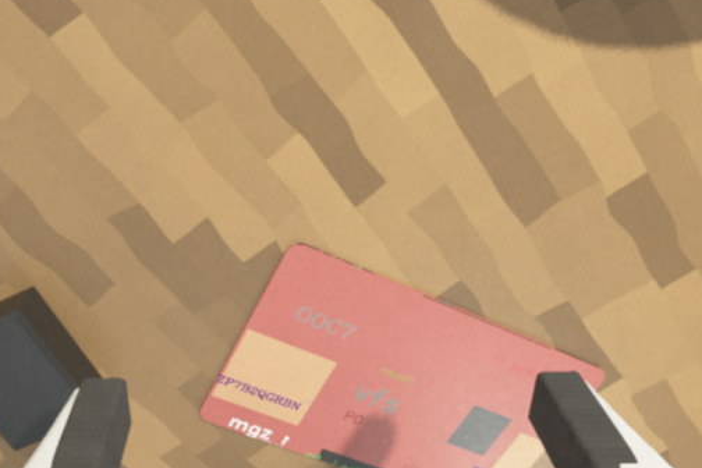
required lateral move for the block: Left
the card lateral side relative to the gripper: Right
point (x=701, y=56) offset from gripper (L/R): Right 7cm
